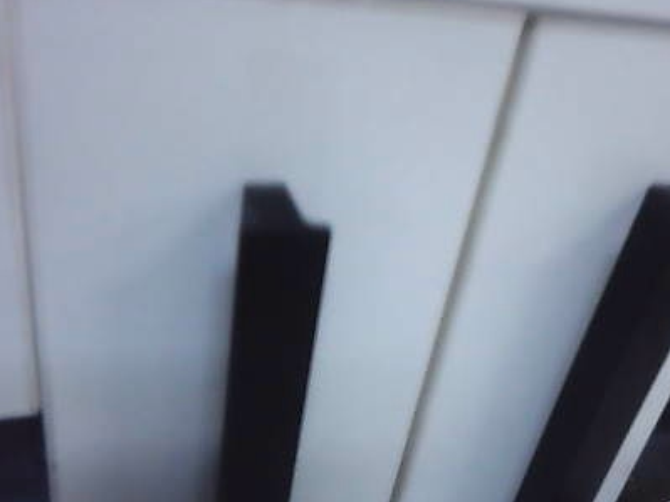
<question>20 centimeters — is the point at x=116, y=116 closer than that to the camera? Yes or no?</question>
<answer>yes</answer>
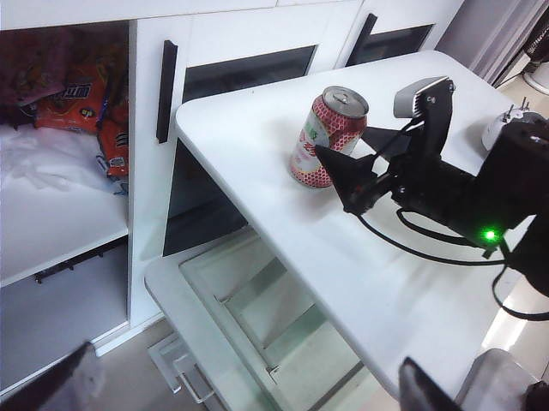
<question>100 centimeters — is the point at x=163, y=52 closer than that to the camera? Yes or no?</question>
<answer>yes</answer>
